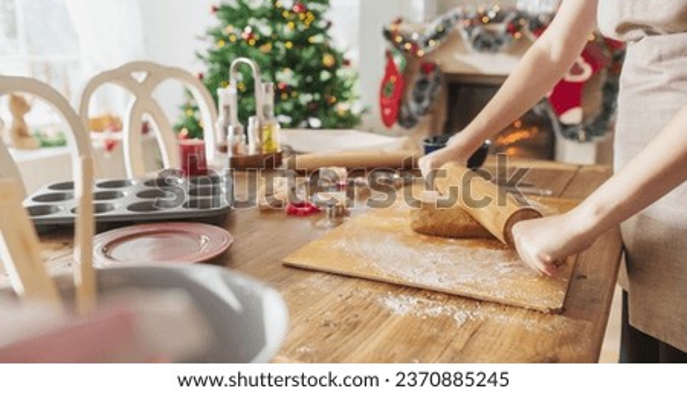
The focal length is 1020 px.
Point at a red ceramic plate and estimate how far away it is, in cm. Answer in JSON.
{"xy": [161, 243], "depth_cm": 186.0}
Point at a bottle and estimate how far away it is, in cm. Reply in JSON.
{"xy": [269, 121], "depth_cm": 250.5}
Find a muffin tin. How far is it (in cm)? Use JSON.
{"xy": [136, 199], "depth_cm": 200.2}
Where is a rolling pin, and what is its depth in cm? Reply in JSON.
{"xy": [354, 159], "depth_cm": 243.0}
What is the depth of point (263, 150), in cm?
250.2
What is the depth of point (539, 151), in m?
5.197
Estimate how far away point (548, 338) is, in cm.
155.9
